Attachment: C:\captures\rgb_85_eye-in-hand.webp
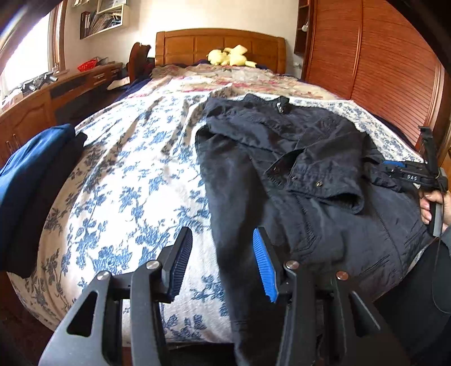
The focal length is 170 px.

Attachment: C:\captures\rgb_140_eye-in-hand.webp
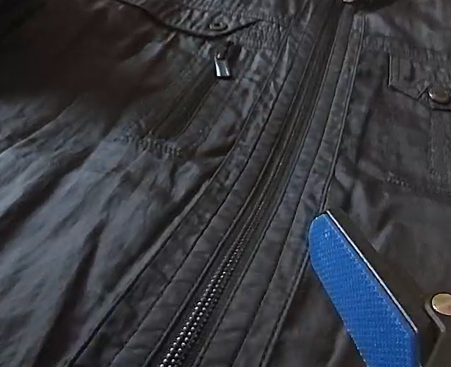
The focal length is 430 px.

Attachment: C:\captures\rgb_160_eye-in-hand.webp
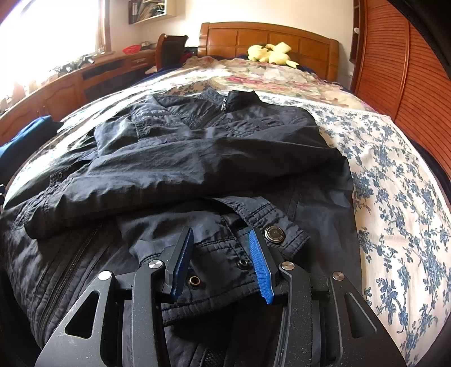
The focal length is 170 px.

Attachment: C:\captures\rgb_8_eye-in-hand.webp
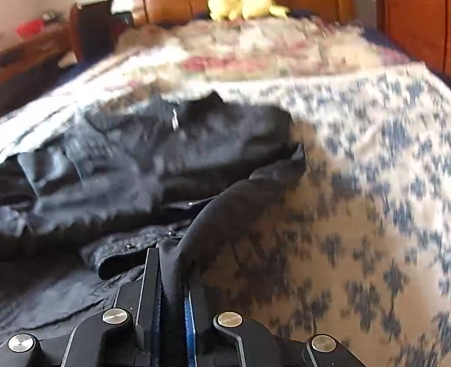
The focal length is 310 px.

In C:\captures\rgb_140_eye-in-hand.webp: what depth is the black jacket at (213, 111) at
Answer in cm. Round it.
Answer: 25 cm
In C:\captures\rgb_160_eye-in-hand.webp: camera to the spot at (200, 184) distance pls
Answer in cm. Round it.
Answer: 16 cm
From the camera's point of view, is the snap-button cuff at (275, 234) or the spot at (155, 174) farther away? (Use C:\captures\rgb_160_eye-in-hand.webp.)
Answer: The spot at (155, 174)
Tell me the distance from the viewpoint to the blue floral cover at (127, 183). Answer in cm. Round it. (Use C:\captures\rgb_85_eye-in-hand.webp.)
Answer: 23 cm
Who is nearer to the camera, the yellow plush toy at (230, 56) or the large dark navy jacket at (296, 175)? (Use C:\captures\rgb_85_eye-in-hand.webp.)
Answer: The large dark navy jacket
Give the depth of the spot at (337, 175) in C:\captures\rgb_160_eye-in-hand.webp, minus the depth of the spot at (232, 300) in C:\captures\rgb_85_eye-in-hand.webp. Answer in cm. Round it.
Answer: 9 cm
